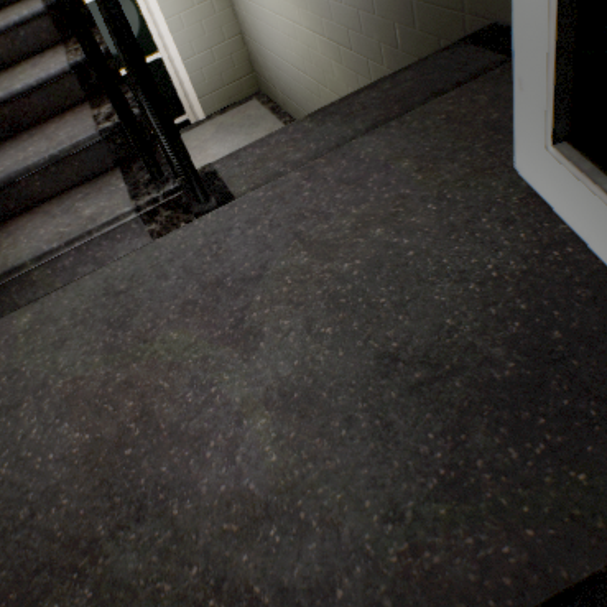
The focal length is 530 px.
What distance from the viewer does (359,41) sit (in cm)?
332

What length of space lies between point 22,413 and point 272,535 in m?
0.80

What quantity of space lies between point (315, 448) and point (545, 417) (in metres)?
0.45

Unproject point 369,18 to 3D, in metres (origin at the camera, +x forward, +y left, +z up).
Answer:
(3.06, -0.40, 1.73)

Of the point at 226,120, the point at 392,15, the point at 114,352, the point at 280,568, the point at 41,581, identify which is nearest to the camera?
the point at 280,568

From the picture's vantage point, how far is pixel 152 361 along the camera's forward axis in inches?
56.6

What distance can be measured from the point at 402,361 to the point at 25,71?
178cm

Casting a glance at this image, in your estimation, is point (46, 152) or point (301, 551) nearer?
point (301, 551)

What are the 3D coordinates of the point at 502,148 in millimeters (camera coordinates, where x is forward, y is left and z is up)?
(1655, -600, 484)

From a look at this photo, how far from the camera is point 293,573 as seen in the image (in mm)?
1038

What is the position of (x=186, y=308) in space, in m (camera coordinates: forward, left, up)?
(1.54, 0.35, -0.01)

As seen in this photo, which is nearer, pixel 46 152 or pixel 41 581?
pixel 41 581

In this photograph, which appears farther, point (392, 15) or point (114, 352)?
point (392, 15)

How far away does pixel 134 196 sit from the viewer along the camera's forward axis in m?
1.69

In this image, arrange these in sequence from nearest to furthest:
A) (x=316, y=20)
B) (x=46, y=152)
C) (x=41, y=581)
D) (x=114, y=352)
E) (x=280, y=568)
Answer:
(x=280, y=568)
(x=41, y=581)
(x=114, y=352)
(x=46, y=152)
(x=316, y=20)

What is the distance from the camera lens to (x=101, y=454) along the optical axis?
4.21 ft

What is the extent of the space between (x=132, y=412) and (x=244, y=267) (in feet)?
1.72

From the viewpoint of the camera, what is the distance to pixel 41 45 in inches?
77.7

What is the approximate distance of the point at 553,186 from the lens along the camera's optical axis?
1.38m

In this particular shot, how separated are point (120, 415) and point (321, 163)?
1.07 metres

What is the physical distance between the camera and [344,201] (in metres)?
1.68

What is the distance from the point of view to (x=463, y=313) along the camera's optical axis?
4.29ft

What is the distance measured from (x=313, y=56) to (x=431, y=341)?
141 inches
